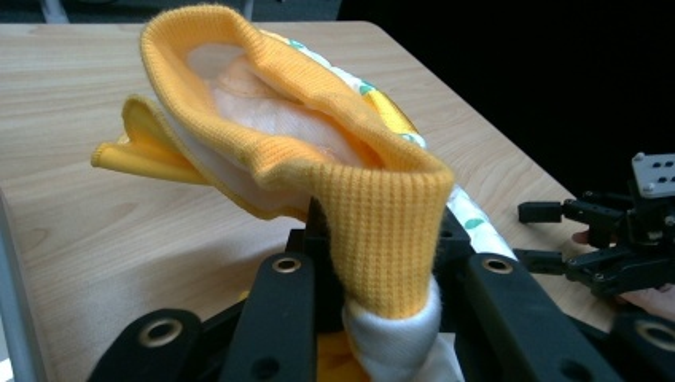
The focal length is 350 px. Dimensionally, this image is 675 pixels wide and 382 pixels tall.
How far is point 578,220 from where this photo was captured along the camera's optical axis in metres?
0.339

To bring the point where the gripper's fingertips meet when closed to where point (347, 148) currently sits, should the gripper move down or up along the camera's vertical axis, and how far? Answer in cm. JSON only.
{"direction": "up", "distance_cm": 1.8}

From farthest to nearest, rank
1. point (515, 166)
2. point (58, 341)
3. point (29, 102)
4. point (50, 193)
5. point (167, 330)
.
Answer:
point (515, 166)
point (29, 102)
point (50, 193)
point (58, 341)
point (167, 330)

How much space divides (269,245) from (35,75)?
0.794 feet

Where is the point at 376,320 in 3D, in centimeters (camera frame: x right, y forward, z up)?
(0.8, 7.1, -2.7)

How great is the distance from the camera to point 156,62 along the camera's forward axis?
90 mm

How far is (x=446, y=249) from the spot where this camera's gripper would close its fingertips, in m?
0.035

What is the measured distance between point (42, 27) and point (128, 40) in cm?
6.8

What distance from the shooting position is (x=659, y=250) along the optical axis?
0.265 metres

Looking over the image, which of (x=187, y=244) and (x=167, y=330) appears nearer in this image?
(x=167, y=330)

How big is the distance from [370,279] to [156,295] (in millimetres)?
187

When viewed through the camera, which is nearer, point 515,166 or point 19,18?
point 515,166

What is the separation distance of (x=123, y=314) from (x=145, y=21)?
158.4 centimetres

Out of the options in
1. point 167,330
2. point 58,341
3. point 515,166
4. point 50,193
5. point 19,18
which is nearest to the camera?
point 167,330

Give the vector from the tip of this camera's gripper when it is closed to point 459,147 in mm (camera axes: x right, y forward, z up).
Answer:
(141, 312, 60)

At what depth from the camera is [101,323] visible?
0.624ft

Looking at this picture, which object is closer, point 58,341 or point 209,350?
point 209,350

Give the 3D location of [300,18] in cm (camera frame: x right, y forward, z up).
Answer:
(-19.9, 190.4, 95.6)

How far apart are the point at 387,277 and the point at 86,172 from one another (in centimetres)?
25.8

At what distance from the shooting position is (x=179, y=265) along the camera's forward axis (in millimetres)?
225

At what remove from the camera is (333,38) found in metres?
0.497

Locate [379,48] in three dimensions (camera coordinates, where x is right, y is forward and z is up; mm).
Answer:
(67, 527, 218)

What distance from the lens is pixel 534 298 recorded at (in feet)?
0.207

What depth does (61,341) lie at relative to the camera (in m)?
0.179

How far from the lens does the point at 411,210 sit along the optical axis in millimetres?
64

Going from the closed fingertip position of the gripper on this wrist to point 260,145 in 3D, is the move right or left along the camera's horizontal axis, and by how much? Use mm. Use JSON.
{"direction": "left", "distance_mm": 29}

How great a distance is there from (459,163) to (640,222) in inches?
6.81
